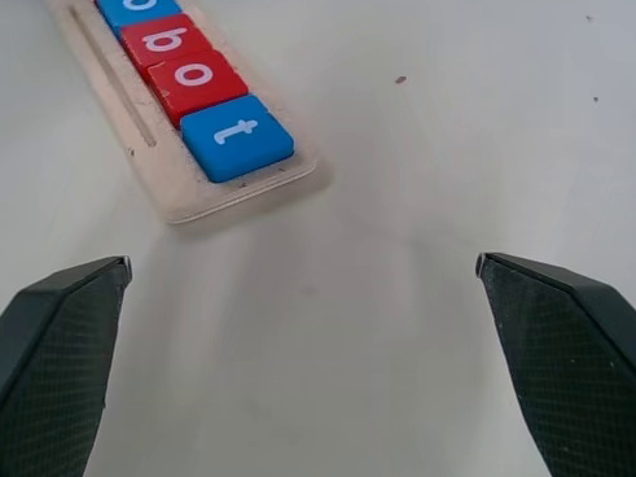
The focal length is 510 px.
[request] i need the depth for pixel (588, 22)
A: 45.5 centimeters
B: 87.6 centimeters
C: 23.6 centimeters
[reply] C
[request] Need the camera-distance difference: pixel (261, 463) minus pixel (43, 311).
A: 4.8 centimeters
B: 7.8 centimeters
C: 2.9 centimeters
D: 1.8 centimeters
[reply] A
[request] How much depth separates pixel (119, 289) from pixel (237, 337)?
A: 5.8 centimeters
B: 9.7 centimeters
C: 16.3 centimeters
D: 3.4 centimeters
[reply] D
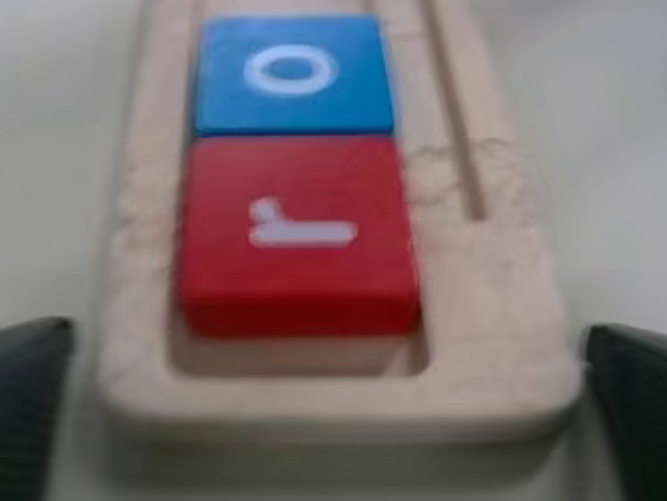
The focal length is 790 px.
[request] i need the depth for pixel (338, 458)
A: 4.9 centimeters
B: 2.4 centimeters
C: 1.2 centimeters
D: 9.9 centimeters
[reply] D
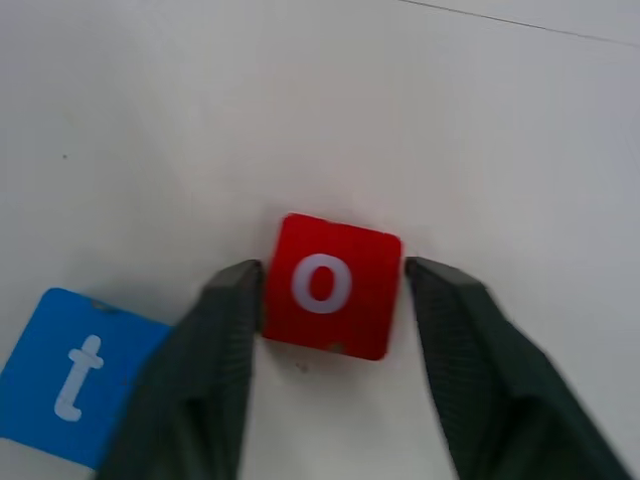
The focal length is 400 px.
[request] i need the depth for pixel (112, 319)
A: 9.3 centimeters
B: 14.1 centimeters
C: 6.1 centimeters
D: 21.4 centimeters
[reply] A
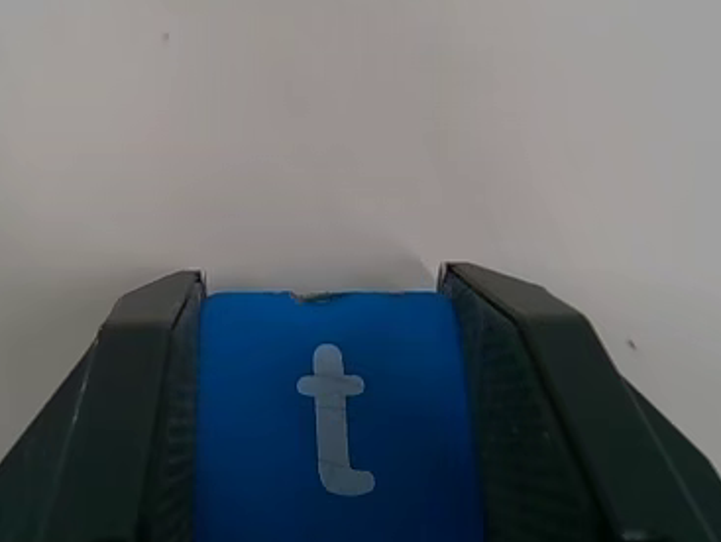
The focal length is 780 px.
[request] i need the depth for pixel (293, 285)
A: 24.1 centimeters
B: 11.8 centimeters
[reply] B
